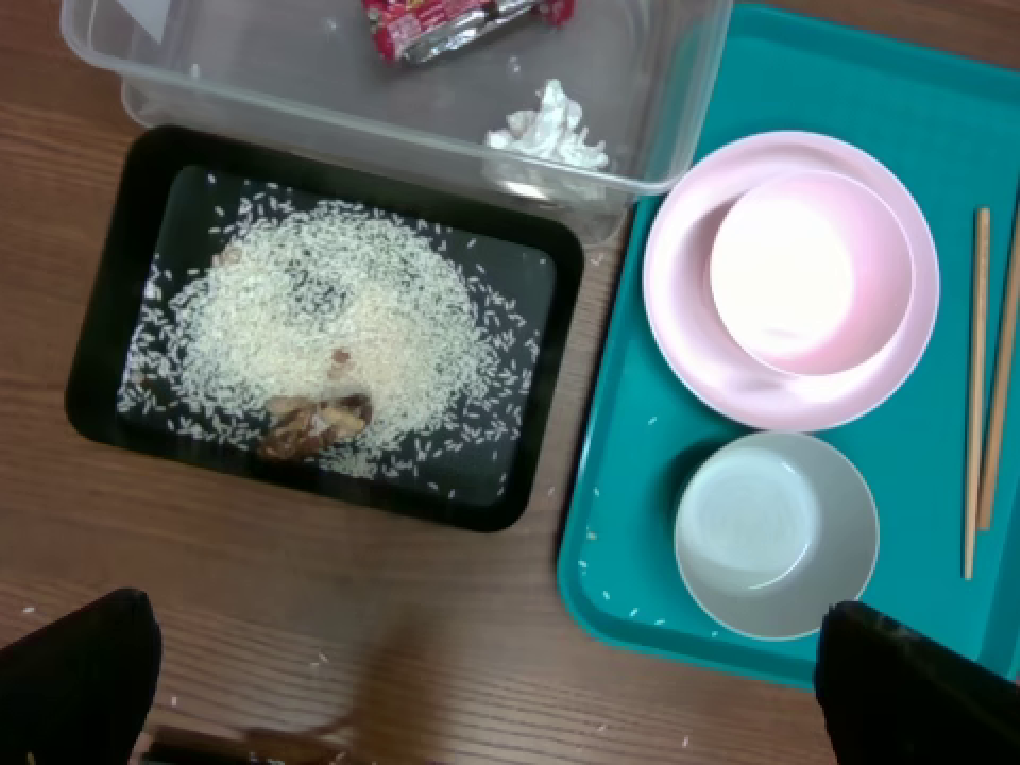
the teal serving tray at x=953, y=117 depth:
45.0 centimeters
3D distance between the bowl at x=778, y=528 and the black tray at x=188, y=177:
43.1 centimeters
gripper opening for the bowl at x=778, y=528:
11.4 centimeters
